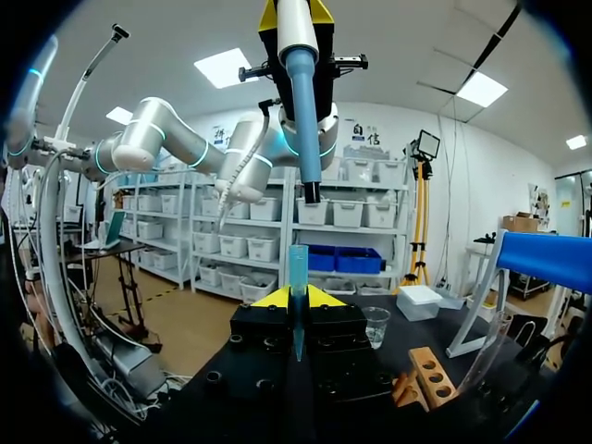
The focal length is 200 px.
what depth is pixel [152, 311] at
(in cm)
I'd say 135.7 cm.

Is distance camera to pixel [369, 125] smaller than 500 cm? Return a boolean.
True

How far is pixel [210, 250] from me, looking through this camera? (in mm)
The depth is 2003 mm.

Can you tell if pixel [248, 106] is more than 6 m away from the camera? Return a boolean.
False

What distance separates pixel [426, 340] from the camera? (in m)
The camera is 0.314 m from pixel [426, 340].

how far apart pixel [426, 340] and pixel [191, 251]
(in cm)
I get 234.7 cm.

